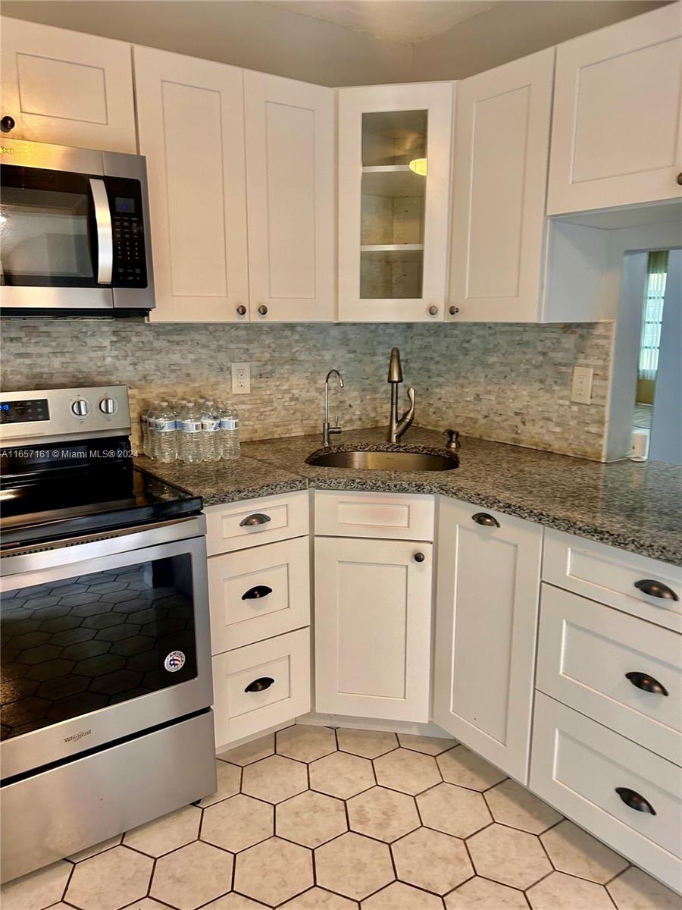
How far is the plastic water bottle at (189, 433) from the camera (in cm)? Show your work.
Opposite edges: (188, 402), (190, 463)
Physical size: about 19.7 cm
Size in the image = sqrt((190 - 188)^2 + (463 - 402)^2) = 61 px
Focal length: about 640 px
Depth = focal length * physical size / size in the image = 640 * 19.7 / 61 = 206.7 cm
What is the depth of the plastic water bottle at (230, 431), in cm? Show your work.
Opposite edges: (227, 404), (230, 459)
Physical size: about 18.4 cm
Size in the image = sqrt((230 - 227)^2 + (459 - 404)^2) = 55 px
Depth = focal length * physical size / size in the image = 640 * 18.4 / 55 = 214.1 cm
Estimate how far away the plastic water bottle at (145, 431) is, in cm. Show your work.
Opposite edges: (143, 407), (147, 456)
Physical size: about 16.8 cm
Size in the image = sqrt((147 - 143)^2 + (456 - 407)^2) = 49 px
Depth = focal length * physical size / size in the image = 640 * 16.8 / 49 = 219.4 cm
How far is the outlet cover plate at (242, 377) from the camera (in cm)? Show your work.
Opposite edges: (240, 362), (241, 395)
Physical size: about 12.2 cm
Size in the image = sqrt((241 - 240)^2 + (395 - 362)^2) = 33 px
Depth = focal length * physical size / size in the image = 640 * 12.2 / 33 = 236.6 cm
